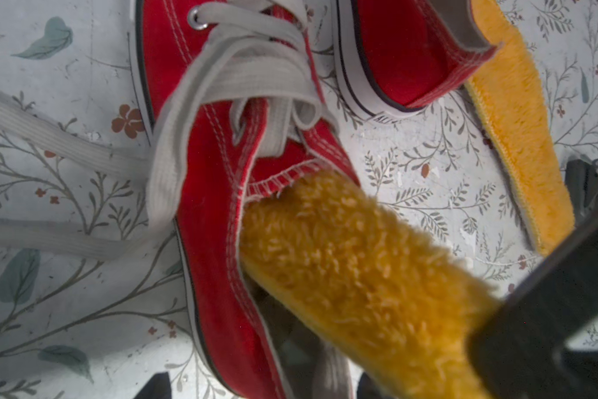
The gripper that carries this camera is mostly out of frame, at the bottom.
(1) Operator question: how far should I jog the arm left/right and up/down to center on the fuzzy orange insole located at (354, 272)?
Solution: 2.5 centimeters to the right, 4.1 centimeters up.
